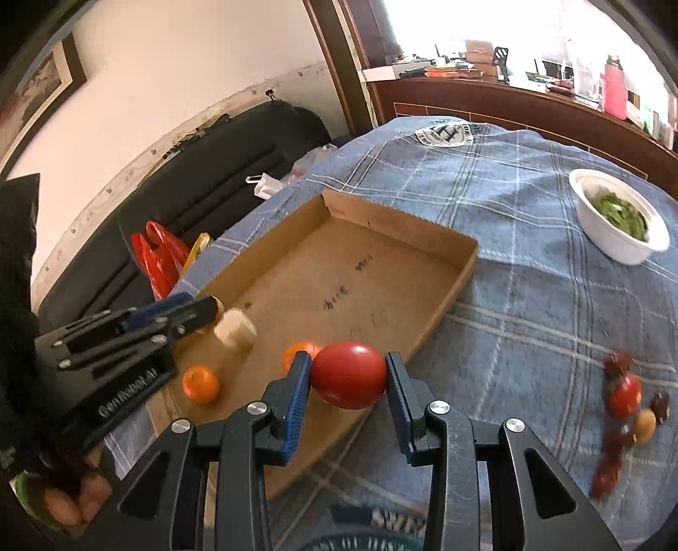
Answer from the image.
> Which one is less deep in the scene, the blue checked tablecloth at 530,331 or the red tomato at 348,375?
Closer: the red tomato
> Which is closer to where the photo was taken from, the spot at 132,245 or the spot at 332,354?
The spot at 332,354.
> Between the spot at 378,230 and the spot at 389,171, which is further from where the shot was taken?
It would be the spot at 389,171.
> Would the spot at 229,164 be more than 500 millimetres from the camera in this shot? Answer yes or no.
yes
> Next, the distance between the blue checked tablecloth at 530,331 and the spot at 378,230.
Around 186 millimetres, point to point.
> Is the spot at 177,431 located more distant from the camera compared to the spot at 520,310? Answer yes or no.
no
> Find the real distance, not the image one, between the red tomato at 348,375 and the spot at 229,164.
Straight line: 1116 millimetres.
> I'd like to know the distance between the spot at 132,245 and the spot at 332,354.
approx 1070 millimetres
